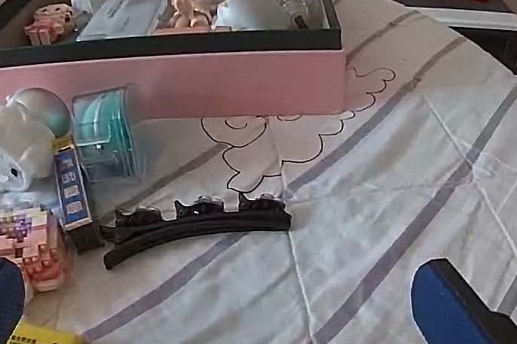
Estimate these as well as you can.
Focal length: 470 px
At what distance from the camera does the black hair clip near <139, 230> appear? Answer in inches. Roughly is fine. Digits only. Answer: 9
